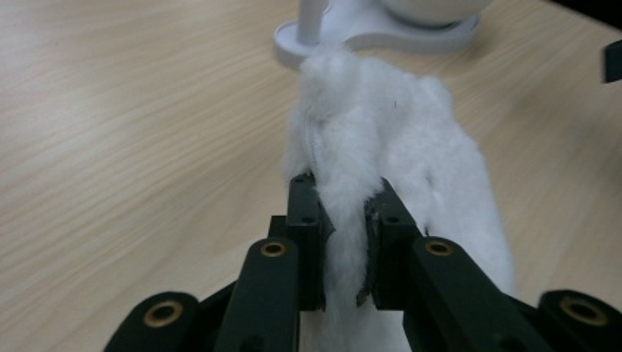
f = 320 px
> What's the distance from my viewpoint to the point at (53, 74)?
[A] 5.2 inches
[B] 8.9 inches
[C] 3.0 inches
[B]
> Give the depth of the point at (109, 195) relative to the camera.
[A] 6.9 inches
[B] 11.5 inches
[A]
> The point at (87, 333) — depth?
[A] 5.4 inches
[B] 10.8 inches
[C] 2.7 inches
[A]
